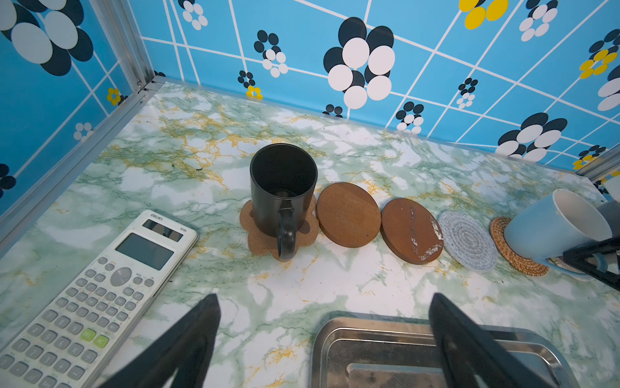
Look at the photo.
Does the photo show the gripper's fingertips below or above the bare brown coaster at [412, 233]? below
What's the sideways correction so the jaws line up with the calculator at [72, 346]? left: 22.9 centimeters
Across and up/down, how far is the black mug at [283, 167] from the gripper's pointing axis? left: 5.3 centimeters, then down: 3.4 centimeters
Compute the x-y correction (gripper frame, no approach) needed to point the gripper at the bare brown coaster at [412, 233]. right: 14.9 centimeters, then down: 14.6 centimeters
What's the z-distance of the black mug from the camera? 30.4 centimeters
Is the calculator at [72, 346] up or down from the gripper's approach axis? down
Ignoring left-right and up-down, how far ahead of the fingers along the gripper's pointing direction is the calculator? 5.6 centimeters
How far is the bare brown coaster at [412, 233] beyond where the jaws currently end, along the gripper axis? 21.9 centimeters
